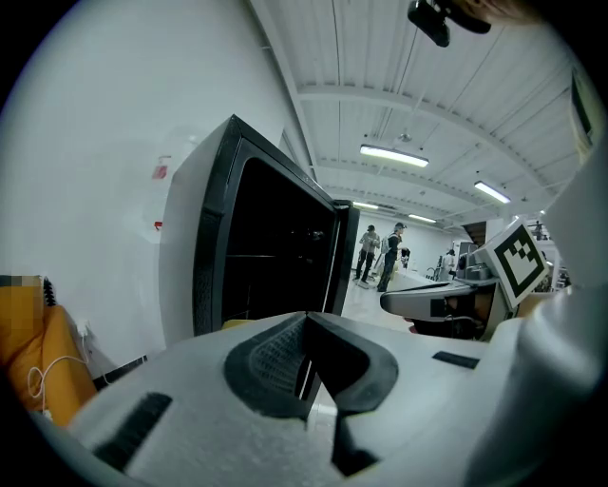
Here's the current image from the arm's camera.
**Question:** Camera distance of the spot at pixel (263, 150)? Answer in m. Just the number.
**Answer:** 0.163

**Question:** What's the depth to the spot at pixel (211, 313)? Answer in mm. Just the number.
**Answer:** 134

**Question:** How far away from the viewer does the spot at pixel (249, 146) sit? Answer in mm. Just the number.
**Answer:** 144

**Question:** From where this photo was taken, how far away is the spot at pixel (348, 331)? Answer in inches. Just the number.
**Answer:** 2.7

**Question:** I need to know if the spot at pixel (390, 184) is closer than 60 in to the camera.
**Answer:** no

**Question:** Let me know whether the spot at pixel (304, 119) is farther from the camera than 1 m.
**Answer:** yes

